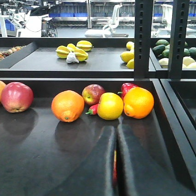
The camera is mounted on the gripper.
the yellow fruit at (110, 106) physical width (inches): 2.9
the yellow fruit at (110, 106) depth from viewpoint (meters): 0.657
